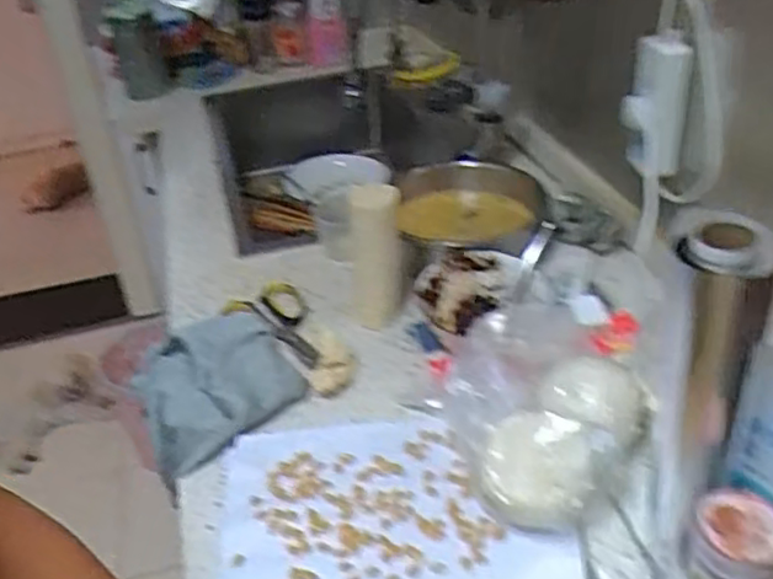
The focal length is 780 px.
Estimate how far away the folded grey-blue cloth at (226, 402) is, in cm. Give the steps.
Opposite edges: (157, 469), (295, 365)
Actual span ≈ 18.3 cm
Apparent span = √((295 − 157)² + (469 − 365)²) = 173 px
Depth = focal length × actual span ÷ apparent span = 780 × 18.3 ÷ 173 = 82.5 cm
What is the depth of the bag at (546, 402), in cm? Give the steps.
Opposite edges: (465, 337), (609, 489)
Actual span ≈ 18.4 cm
Apparent span = √((609 − 465)² + (489 − 337)²) = 209 px
Depth = focal length × actual span ÷ apparent span = 780 × 18.4 ÷ 209 = 68.7 cm
